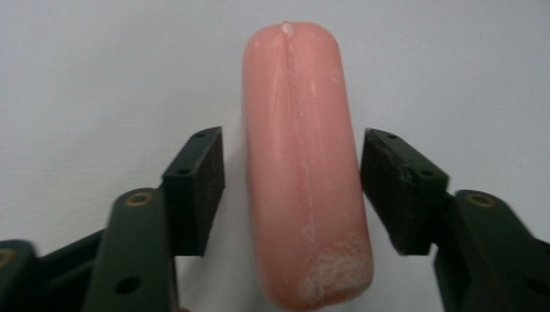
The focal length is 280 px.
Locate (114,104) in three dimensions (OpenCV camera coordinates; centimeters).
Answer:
(-7.2, -2.3, 12.6)

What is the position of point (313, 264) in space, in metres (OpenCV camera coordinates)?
(0.010, 0.028, 0.072)

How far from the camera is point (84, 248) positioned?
67mm

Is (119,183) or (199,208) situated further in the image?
(119,183)

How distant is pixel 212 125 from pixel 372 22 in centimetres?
10.2

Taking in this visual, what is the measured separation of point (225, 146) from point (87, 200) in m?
0.06

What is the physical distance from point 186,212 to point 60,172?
8.0 cm

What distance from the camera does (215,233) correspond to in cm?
11.7

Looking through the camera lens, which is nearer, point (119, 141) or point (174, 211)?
point (174, 211)

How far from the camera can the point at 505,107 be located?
0.15 metres

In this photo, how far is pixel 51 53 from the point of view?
0.13 m

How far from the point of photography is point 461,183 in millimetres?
135

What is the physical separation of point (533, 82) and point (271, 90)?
16.3cm

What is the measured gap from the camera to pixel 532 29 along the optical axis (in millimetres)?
164

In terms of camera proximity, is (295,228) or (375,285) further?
(375,285)

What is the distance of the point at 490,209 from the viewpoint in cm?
6.7

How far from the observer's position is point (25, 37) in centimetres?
12.9
